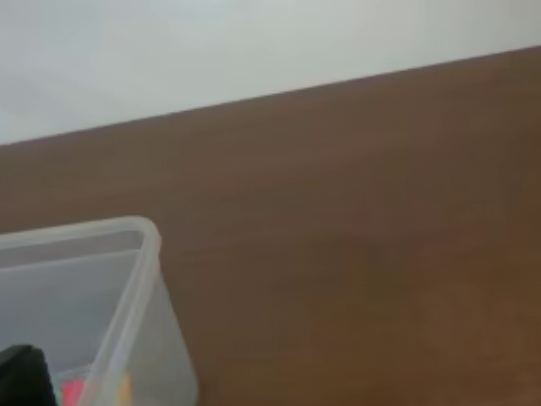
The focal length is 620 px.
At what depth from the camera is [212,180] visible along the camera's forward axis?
0.518 meters

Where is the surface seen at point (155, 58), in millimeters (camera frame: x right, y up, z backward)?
(-113, 145, -623)

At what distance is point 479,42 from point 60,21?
41.1 centimetres

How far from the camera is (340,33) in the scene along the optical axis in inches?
23.41

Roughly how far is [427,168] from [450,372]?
0.189 metres

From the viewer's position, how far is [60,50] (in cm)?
62.4

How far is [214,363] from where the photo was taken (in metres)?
0.347

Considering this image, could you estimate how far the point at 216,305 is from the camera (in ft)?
1.265

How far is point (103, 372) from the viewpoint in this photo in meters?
0.218

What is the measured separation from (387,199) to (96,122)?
36.4cm

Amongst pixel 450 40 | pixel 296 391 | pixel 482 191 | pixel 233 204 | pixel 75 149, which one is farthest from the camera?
pixel 75 149

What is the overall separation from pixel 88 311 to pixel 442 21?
0.433 meters

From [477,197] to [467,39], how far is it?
0.247 m

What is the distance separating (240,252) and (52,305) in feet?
0.453

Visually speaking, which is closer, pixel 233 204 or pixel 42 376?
pixel 42 376

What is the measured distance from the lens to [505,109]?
1.635 feet

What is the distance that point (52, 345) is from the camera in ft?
1.090

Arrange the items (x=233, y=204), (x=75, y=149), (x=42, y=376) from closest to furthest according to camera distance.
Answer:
(x=42, y=376) → (x=233, y=204) → (x=75, y=149)

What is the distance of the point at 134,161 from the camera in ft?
1.915

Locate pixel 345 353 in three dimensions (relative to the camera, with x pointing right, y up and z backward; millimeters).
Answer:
(40, -78, -327)

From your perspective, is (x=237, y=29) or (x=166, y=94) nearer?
(x=237, y=29)

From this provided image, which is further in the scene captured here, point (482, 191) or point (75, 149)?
point (75, 149)

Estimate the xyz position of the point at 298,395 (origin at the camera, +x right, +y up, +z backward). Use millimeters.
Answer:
(15, -94, -313)
